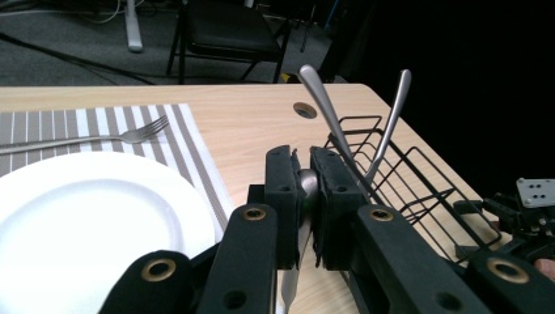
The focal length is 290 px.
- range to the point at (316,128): 20.3 in
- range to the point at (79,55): 56.7 in
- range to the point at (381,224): 2.7 in
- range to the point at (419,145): 23.1 in
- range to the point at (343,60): 66.6 in
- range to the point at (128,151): 14.2 in
